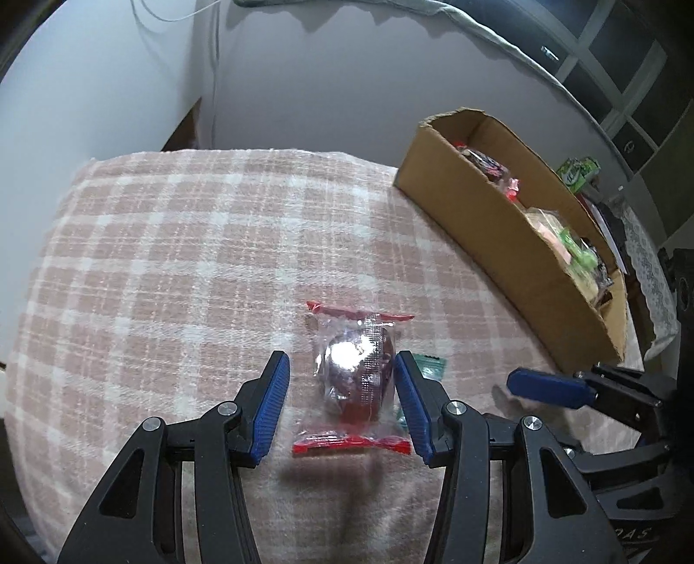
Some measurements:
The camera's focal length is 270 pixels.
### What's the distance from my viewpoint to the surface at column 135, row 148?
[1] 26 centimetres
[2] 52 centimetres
1

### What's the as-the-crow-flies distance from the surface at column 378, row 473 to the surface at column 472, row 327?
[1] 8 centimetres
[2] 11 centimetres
2

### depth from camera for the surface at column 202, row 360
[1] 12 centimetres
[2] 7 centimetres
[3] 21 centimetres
1

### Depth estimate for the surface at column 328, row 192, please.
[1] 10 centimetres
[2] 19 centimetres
2

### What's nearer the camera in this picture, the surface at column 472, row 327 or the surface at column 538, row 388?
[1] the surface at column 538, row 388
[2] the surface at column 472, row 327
1

